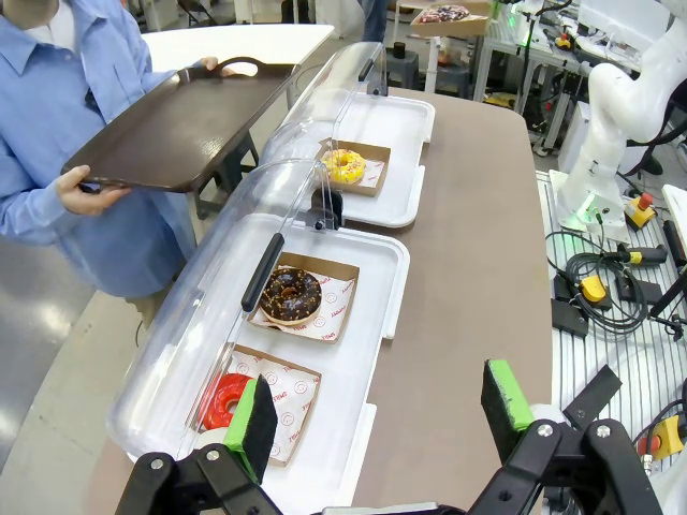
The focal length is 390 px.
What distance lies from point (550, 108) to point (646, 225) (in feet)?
5.950

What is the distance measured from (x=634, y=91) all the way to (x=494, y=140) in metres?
0.374

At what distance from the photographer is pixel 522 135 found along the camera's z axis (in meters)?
0.893

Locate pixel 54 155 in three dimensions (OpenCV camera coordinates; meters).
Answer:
(-0.472, -0.177, 0.496)

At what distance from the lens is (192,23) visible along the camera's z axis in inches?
143.23

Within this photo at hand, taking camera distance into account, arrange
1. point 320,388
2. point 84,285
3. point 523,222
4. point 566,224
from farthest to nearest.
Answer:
point 84,285
point 566,224
point 523,222
point 320,388

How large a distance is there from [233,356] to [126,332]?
131.3cm

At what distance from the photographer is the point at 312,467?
0.430 m

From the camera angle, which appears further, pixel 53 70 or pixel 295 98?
pixel 295 98

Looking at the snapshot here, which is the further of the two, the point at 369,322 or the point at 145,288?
the point at 145,288

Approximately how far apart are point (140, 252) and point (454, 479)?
0.702 m

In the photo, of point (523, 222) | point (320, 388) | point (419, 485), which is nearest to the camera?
point (419, 485)

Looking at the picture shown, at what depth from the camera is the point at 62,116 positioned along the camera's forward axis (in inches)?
19.08

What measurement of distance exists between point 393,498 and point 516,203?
1.944ft

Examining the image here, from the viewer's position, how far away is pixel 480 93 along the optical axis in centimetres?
206.0

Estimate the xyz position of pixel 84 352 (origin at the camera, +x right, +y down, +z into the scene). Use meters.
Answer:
(-1.158, 0.402, 1.445)

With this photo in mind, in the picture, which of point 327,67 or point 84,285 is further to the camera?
point 84,285

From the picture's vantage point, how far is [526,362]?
20.45 inches

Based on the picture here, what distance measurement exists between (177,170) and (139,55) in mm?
407

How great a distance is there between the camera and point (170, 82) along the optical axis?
614 mm

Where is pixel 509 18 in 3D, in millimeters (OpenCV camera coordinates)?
(1133, -1658, 2104)

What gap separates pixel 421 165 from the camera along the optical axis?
742 mm

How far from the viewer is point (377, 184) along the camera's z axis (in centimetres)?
71.5
